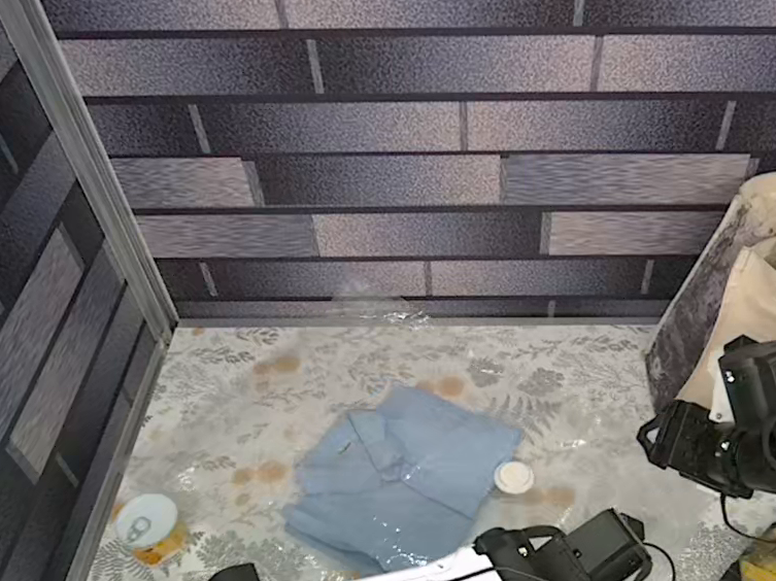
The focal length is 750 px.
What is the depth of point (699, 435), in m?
0.698
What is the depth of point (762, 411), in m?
0.602
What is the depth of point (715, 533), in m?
0.993
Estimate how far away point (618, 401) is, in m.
1.136
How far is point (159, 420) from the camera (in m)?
1.113
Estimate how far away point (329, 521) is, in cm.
96.6
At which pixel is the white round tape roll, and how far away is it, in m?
(145, 521), 0.934 m
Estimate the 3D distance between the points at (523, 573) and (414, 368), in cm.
63.3
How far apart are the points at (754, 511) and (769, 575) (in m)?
0.147
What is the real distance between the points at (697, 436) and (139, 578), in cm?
71.5
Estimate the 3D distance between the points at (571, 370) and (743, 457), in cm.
55.4
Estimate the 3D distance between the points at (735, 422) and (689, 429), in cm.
6.8
